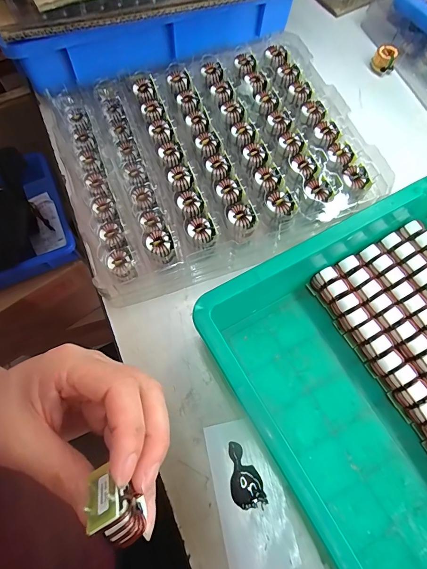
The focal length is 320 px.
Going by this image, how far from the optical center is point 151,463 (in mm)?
144

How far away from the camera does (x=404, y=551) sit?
0.815 feet

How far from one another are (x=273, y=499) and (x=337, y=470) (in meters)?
0.06

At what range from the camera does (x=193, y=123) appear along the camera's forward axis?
35.2 cm

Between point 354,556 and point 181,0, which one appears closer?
point 354,556

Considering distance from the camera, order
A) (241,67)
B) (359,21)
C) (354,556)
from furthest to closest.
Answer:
1. (359,21)
2. (241,67)
3. (354,556)

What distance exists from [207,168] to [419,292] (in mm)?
234

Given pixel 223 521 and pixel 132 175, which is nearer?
pixel 223 521

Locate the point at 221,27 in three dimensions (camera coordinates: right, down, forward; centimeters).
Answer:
(1.1, -34.0, 42.8)

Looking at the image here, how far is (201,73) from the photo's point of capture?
1.248ft

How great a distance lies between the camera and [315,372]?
0.30 m

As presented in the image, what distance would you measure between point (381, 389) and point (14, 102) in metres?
0.71

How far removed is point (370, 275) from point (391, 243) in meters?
0.04

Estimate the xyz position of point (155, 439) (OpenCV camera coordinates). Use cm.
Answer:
(-2.7, 7.1, 14.8)

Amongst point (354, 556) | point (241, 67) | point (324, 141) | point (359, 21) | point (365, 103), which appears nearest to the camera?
point (354, 556)

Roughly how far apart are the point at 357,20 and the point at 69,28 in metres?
0.42

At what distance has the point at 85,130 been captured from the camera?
36.2cm

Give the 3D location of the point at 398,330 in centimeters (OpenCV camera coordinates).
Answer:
(16.2, 4.0, 28.5)

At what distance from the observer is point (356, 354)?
0.30 metres

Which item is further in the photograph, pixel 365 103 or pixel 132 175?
pixel 365 103

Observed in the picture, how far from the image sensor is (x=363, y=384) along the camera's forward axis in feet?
0.96

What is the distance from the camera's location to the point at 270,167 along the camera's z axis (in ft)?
1.08

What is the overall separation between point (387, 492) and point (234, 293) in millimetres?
206
